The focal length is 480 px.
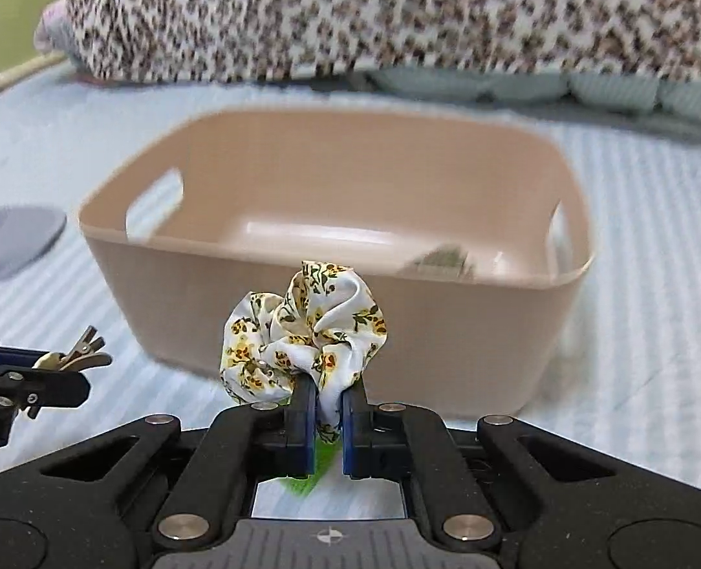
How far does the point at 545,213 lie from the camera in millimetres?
338

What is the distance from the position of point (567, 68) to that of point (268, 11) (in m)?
0.455

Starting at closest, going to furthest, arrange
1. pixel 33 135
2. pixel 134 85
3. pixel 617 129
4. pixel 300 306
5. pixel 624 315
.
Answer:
1. pixel 300 306
2. pixel 624 315
3. pixel 617 129
4. pixel 33 135
5. pixel 134 85

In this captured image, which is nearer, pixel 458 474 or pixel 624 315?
pixel 458 474

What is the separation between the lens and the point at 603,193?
0.471 metres

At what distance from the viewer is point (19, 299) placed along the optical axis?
374mm

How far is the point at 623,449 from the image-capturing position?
0.250 m

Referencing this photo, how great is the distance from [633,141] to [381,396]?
54.6cm

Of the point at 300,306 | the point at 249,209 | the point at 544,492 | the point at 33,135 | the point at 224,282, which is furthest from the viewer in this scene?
the point at 33,135

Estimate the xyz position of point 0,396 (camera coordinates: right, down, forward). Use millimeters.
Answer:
(-132, 44, 146)

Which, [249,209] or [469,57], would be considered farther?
[469,57]

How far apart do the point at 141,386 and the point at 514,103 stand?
2.120 ft

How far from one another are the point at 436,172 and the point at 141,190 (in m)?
0.235

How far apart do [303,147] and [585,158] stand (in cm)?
35.6

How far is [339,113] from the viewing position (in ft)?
1.252

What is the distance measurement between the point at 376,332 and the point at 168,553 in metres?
0.093

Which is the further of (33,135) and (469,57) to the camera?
(33,135)

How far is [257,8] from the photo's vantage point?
66.3 centimetres

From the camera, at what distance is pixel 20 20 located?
94.9 centimetres

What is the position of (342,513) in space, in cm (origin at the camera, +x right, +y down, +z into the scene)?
(-0.3, 12.2, 23.9)

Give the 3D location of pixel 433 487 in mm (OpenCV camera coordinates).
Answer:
(13, 31, 68)

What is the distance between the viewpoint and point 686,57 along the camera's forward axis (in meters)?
0.482

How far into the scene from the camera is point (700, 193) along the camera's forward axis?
18.44 inches
